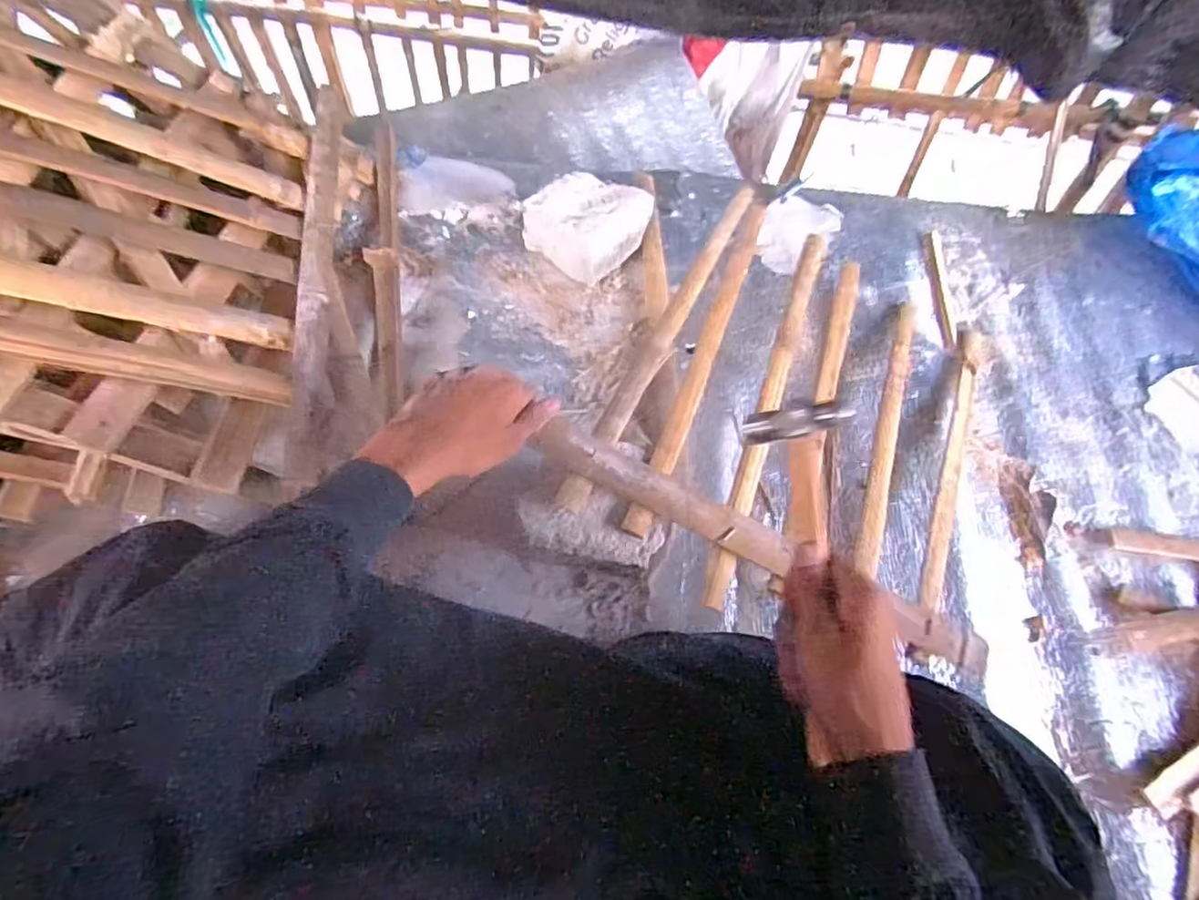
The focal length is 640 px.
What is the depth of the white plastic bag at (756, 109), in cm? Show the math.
Opposite edges: (754, 42), (754, 181)
Real size ≈ 29.0 cm
Size in the image = 181 − 42 = 139 px
Distance = focal length × real size / size in the image = 640 × 29.0 / 139 = 133.5 cm
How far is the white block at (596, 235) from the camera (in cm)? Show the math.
Opposite edges: (521, 212), (654, 212)
Real size ≈ 16.8 cm
Size in the image = 654 − 521 = 133 px
Distance = focal length × real size / size in the image = 640 × 16.8 / 133 = 80.8 cm
